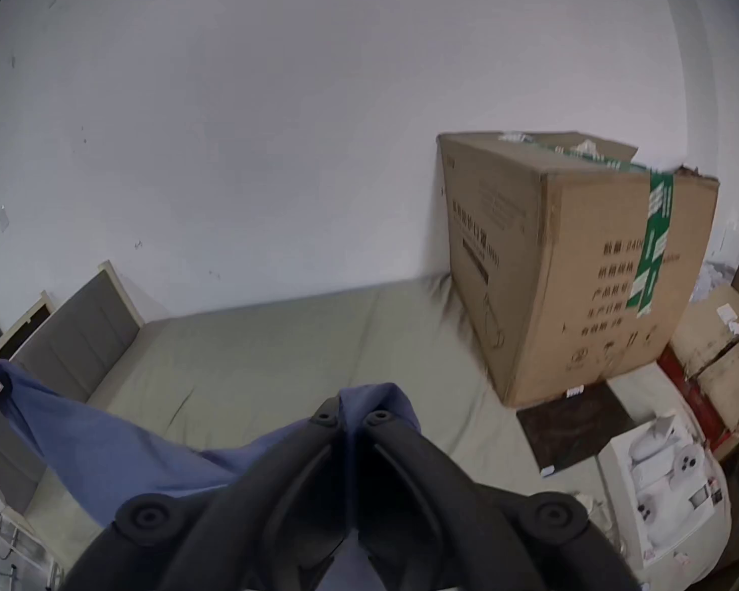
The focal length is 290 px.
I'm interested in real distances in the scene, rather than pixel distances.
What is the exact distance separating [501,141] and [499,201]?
0.239m

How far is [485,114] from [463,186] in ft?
1.106

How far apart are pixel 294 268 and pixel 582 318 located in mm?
938

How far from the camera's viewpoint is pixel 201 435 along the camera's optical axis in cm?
61.4

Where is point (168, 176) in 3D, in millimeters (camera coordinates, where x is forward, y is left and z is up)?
(824, 744, 442)

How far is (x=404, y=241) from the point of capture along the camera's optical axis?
1014 mm

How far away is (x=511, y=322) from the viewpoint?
0.524m

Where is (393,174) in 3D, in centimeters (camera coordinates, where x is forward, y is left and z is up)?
(88.0, -8.5, 39.6)

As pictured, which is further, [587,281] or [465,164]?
[465,164]

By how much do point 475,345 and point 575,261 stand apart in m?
0.423

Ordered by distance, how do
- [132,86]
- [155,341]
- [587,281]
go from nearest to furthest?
[587,281], [132,86], [155,341]

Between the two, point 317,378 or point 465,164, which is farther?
point 317,378

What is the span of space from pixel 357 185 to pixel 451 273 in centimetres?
47.8

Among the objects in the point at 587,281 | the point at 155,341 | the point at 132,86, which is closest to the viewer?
the point at 587,281

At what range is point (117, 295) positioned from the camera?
3.368 ft

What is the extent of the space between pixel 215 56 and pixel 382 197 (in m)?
0.761

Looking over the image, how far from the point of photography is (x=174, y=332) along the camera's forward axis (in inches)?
41.65

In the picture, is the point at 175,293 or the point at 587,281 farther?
the point at 175,293

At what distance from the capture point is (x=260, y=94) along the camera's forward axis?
706mm

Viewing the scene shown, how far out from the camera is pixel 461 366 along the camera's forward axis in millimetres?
700

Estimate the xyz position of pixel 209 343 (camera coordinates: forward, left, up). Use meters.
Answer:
(0.954, 0.599, -0.188)

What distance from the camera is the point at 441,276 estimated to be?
1.057 metres

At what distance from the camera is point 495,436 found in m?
0.525
